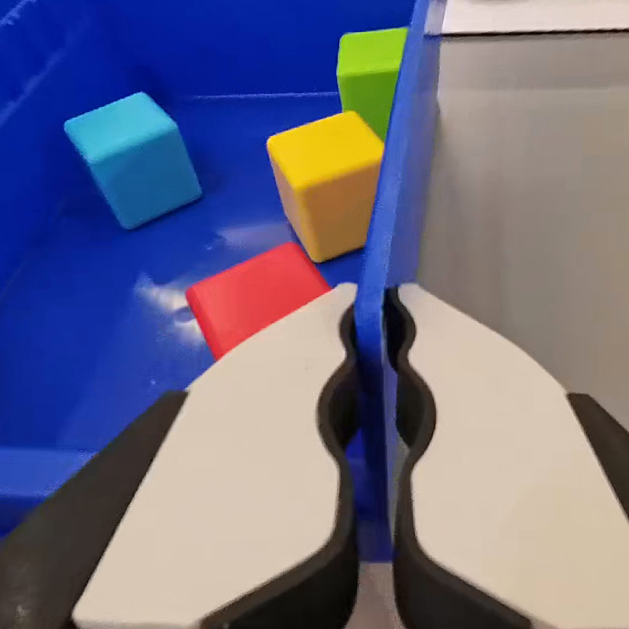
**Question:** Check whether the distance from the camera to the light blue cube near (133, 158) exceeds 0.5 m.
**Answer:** Nope.

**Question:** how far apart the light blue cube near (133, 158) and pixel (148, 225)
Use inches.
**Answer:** 1.4 in.

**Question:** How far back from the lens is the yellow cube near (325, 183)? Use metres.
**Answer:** 0.241 m.

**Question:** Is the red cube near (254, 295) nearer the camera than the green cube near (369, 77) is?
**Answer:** Yep.

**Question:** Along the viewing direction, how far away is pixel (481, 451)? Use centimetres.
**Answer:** 8.1 cm.

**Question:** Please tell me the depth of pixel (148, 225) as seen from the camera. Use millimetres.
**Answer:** 309 mm.

